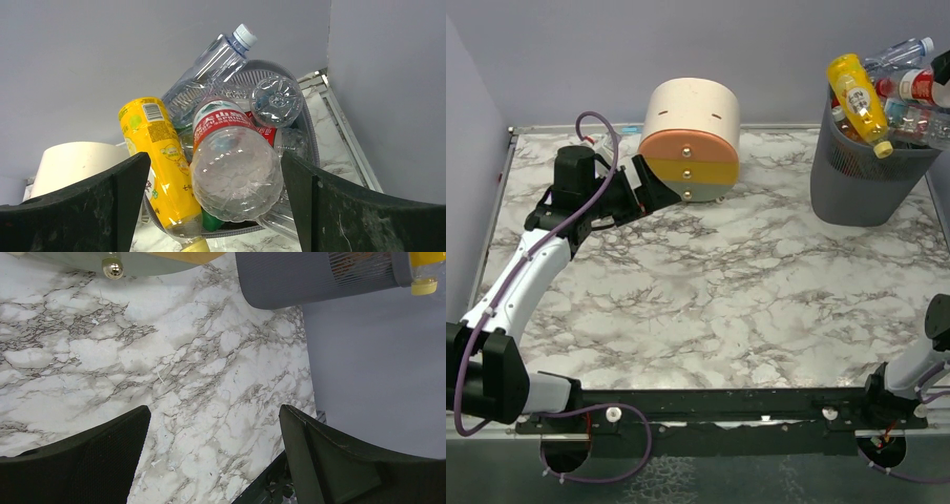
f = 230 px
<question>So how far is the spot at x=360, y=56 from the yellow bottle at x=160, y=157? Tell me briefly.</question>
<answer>39.8cm</answer>
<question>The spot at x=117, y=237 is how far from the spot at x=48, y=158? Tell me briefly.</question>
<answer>About 52.9cm, straight-line.</answer>
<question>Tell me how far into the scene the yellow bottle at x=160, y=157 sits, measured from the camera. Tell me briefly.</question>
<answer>Maybe 27.3cm.</answer>
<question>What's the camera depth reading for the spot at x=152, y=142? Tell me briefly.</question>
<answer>28.1cm.</answer>
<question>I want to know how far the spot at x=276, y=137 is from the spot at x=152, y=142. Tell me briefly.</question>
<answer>~15.3cm</answer>
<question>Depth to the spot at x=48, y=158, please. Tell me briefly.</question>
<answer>About 50.5cm.</answer>
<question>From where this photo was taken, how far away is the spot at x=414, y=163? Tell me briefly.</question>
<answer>Estimated at 35.9cm.</answer>
